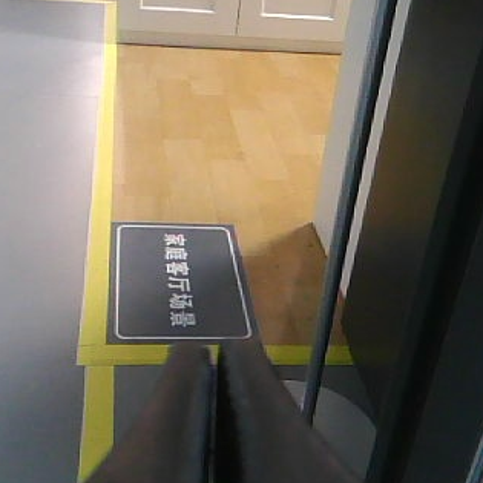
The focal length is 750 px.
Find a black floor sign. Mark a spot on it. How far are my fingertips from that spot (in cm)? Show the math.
Where the fingertips would meet: pixel (213, 376), depth ~ 12.0 cm
Black floor sign: pixel (180, 284), depth ~ 171.0 cm
Ahead = object depth - fingertip depth = 171.0 - 12.0 = 159.0 cm
Right of the fingertips ~ -7.3 cm
Down from the fingertips ~ 18.7 cm
Distance = sqrt(ahead**2 + right**2 + down**2) = sqrt(159.0**2 + (-7.3)**2 + 18.7**2) = 160.3 cm
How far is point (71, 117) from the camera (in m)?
2.477
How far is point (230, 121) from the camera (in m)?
2.521
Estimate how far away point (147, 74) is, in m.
2.868
